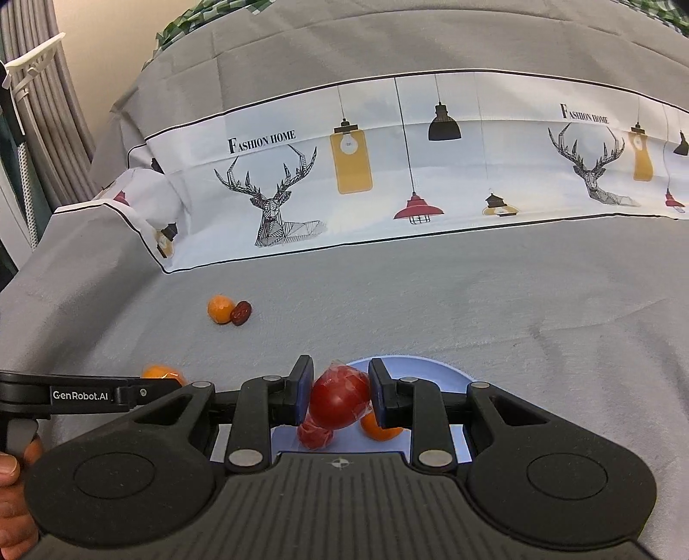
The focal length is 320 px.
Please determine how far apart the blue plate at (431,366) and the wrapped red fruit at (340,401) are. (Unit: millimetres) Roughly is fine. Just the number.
173

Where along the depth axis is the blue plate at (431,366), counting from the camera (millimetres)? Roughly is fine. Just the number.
272

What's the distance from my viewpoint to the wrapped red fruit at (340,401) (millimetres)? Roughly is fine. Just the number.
121

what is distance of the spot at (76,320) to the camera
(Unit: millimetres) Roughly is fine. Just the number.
323

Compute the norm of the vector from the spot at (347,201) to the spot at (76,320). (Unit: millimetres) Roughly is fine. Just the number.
467

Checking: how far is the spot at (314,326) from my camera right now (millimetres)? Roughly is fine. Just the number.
368

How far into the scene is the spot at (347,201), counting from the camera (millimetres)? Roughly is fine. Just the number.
537

